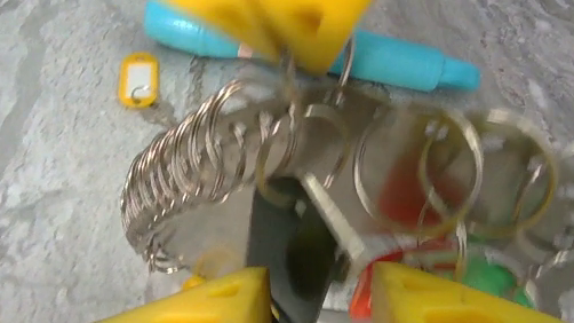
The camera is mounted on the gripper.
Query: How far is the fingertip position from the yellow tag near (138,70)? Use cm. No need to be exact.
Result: I estimate 23 cm.
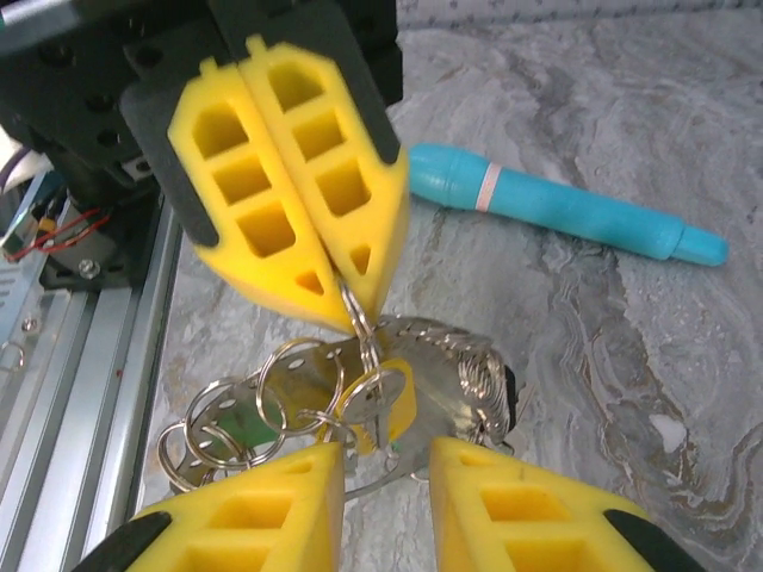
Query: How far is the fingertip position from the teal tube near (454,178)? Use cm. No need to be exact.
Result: I estimate 28 cm.
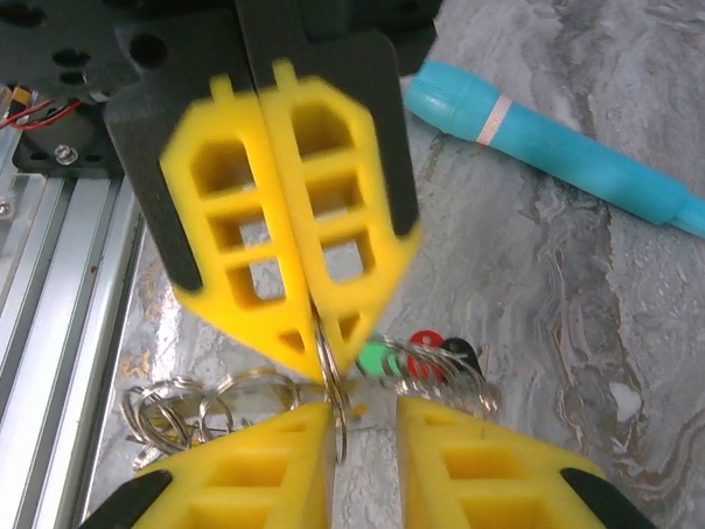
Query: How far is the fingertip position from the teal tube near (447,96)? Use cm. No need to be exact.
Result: I estimate 27 cm.
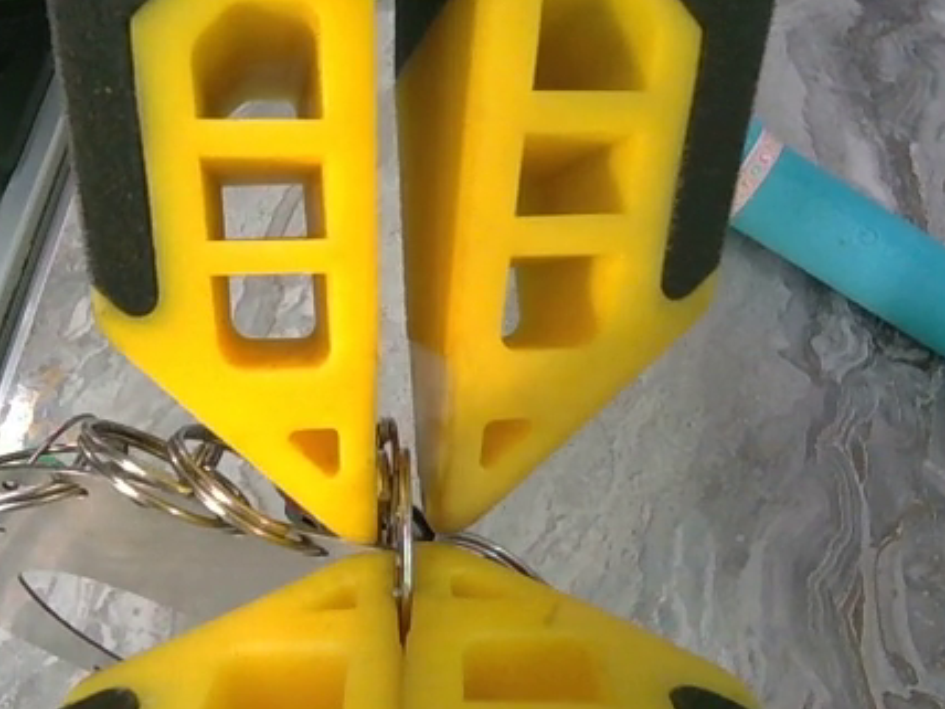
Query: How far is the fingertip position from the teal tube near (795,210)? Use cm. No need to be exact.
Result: I estimate 26 cm.
